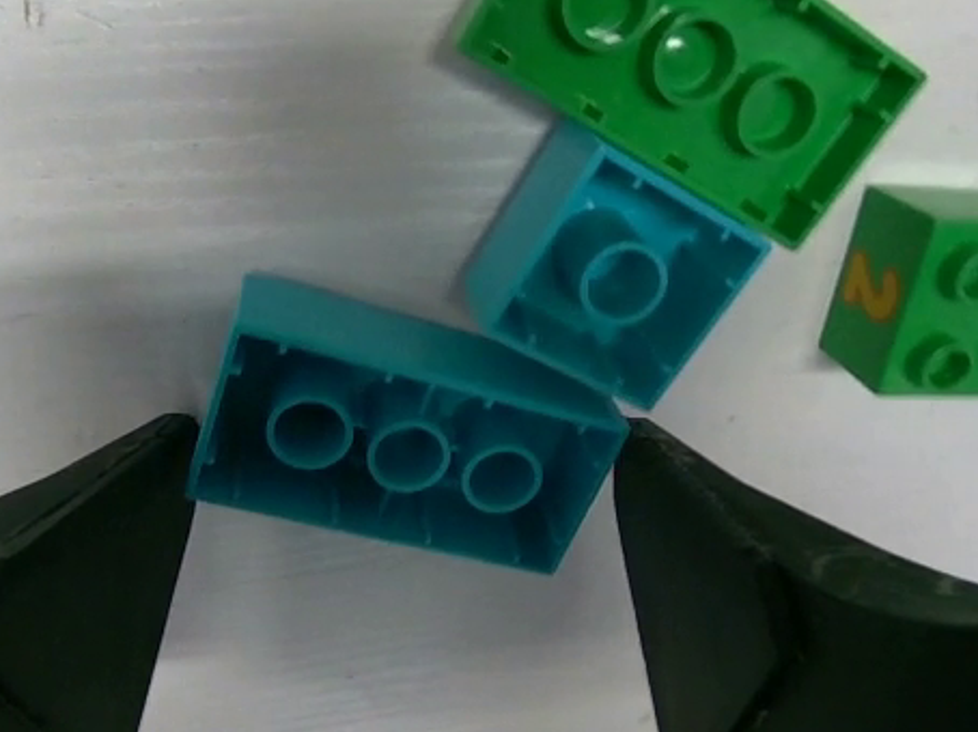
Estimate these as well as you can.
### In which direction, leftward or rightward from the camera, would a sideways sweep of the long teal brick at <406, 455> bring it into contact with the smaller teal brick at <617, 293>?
rightward

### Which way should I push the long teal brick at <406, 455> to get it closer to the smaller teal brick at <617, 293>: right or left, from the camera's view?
right

